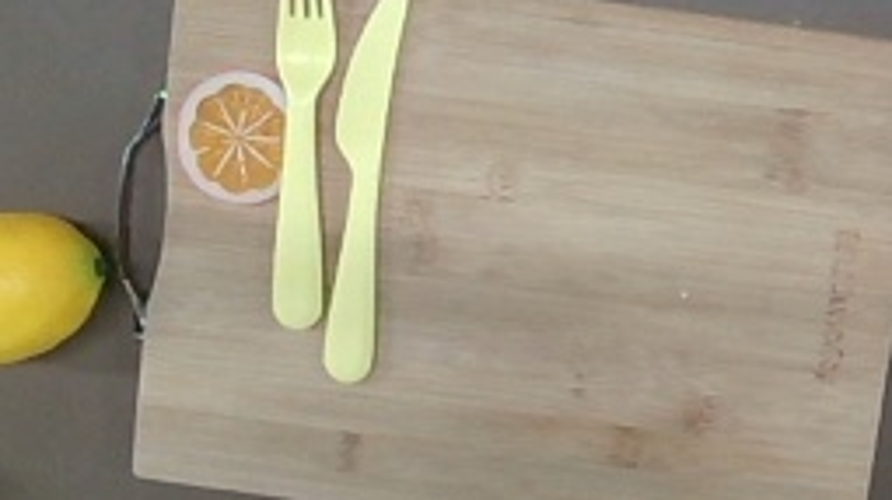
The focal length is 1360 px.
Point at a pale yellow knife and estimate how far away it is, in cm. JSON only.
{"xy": [362, 113], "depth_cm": 58.4}
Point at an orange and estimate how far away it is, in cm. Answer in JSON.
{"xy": [232, 117], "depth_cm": 58.9}
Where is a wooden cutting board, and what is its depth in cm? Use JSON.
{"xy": [641, 204], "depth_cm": 58.8}
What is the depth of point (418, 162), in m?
0.588
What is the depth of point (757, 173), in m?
0.586
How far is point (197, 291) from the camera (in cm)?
59.8
